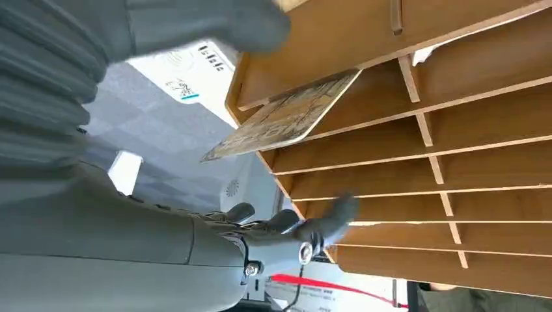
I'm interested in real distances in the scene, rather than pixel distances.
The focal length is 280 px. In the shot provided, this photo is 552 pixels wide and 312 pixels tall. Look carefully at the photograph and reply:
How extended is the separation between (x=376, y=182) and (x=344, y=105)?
0.052 meters

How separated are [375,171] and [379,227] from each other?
58mm

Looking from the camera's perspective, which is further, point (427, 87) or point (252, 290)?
point (252, 290)

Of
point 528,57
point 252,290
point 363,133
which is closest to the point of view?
point 528,57

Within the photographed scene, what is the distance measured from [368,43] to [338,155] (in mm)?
66

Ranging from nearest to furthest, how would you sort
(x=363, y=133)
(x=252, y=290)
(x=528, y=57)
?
(x=528, y=57)
(x=363, y=133)
(x=252, y=290)

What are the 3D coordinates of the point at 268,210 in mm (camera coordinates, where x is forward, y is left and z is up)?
(1399, 39, -259)

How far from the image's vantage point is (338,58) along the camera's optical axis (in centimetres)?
13.4

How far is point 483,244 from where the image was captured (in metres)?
0.164

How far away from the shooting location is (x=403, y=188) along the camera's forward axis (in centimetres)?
15.9

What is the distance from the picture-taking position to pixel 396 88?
0.138m

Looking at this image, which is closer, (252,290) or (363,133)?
(363,133)

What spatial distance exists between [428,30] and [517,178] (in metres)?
0.082

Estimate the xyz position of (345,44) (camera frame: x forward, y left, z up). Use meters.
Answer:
(0.135, -0.033, 0.055)

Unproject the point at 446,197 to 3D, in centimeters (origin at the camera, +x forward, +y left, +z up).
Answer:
(15.0, -9.1, -2.1)

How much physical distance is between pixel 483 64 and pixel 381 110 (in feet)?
0.143

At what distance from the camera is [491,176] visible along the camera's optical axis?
136 millimetres

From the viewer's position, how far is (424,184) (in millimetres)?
153

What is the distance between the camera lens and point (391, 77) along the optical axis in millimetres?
144

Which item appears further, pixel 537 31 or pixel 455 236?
pixel 455 236

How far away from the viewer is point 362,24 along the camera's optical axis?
0.135m

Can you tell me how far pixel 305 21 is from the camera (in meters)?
0.169

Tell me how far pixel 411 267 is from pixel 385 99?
13.9cm
